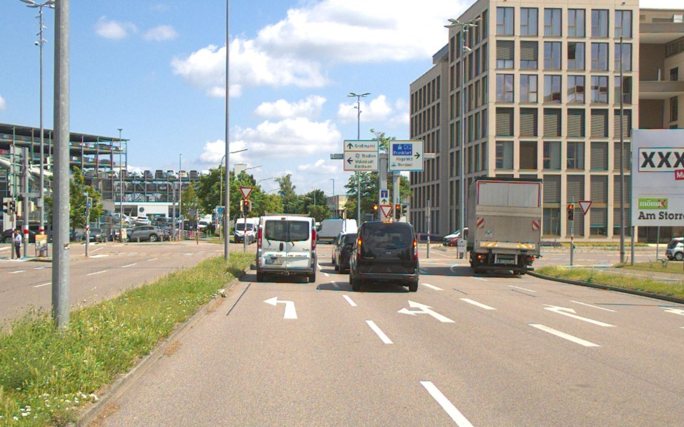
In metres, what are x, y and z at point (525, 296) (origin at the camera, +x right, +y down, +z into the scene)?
(4.83, 2.11, 22.00)

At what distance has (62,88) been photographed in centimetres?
895

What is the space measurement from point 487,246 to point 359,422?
26484 mm

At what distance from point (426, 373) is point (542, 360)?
1957mm

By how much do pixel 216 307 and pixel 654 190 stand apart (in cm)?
2799

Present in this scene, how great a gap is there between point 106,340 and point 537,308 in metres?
12.0

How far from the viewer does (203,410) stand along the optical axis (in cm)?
715

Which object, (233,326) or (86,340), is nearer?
(86,340)

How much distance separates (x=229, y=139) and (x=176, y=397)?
1030 inches

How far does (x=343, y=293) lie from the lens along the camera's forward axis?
70.7ft

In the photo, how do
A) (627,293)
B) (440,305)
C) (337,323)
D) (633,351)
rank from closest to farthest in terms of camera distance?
(633,351) < (337,323) < (440,305) < (627,293)

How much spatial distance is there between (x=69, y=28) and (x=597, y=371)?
7025 mm

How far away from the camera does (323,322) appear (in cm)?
1424

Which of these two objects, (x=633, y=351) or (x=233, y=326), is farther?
(x=233, y=326)

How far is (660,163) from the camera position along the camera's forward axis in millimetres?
38497

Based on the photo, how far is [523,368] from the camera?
9.48 m

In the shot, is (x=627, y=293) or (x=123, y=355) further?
(x=627, y=293)

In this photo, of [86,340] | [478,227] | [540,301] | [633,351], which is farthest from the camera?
[478,227]

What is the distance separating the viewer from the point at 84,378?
7085 millimetres

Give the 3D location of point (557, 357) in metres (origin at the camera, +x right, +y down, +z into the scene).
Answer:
(2.75, 1.75, 10.61)

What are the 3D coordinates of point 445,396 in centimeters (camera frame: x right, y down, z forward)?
(97, 164, 778)

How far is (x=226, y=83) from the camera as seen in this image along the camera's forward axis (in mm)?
32971

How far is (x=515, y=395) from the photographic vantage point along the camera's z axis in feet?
26.1
